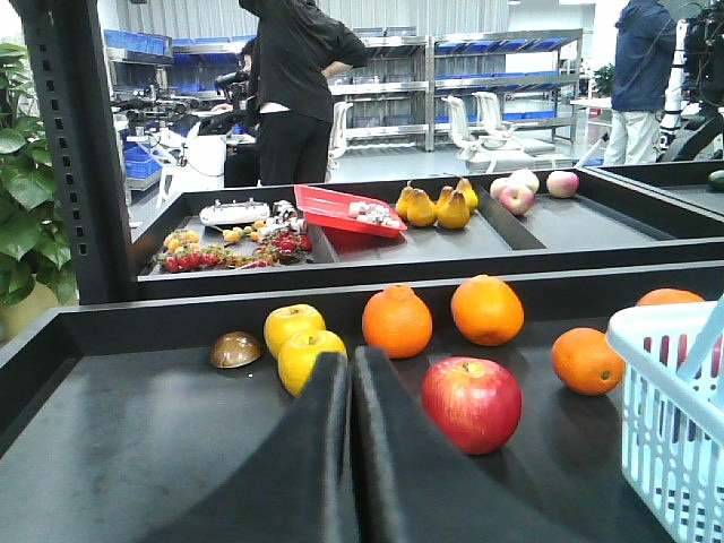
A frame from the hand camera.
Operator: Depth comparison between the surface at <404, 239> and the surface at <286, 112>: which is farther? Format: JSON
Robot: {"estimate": "surface at <286, 112>"}
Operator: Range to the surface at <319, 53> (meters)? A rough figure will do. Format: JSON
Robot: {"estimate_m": 2.67}
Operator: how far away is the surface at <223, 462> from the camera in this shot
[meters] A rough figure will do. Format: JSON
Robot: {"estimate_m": 0.55}
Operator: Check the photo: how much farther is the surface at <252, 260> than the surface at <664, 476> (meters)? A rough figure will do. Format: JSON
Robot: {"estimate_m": 0.65}
